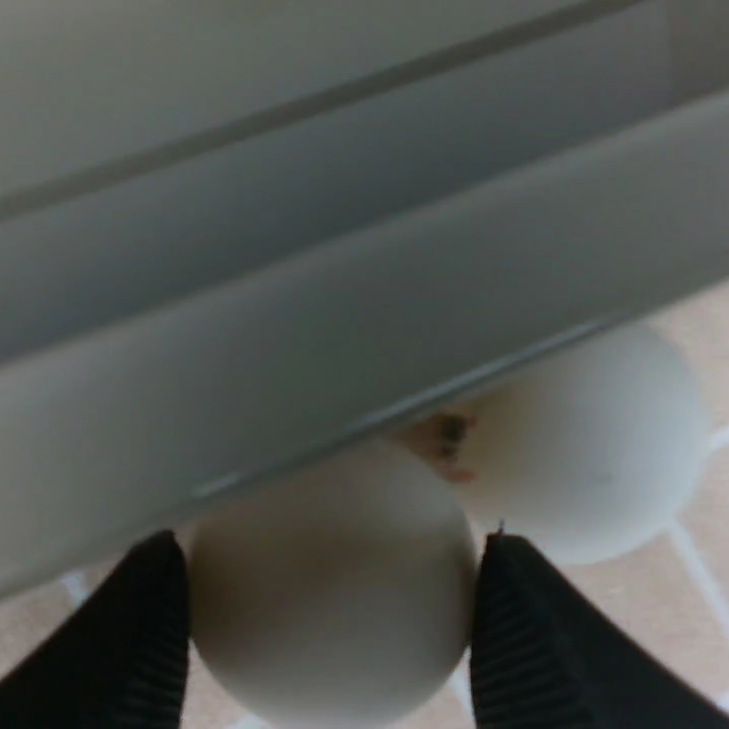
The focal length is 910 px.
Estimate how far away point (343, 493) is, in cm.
11.1
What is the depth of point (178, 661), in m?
0.095
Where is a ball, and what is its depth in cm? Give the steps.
Pixel: (333, 560)
Opposite edges: (203, 659), (472, 543)
Span in the image = √((472 - 203)² + (659 - 543)²) = 293 px
Real span ≈ 3.6 cm
Distance = focal length × real span / span in the image = 910 × 3.6 / 293 = 11.2 cm
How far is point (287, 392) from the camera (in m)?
0.072
